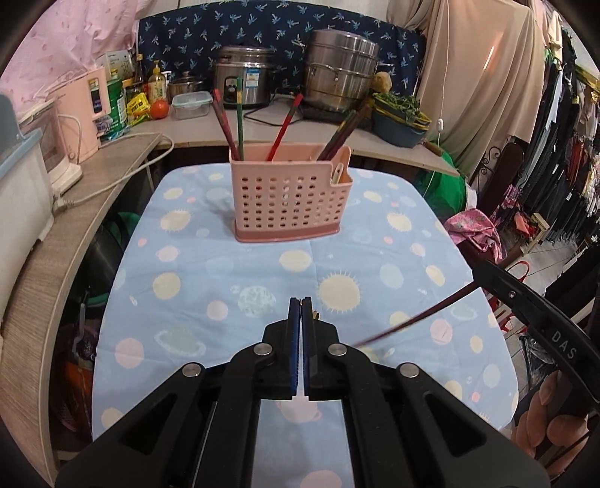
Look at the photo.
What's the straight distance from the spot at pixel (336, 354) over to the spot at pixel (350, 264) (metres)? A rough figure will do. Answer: Approx. 0.30 metres
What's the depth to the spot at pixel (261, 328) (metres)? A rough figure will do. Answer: Approx. 0.28 metres
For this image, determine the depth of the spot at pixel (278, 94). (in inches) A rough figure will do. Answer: Approx. 40 inches
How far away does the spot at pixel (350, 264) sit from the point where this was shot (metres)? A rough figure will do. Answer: Approx. 0.37 metres
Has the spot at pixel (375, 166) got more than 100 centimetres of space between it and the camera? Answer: No
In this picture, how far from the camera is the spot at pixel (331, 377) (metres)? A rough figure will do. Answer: Approx. 0.07 metres
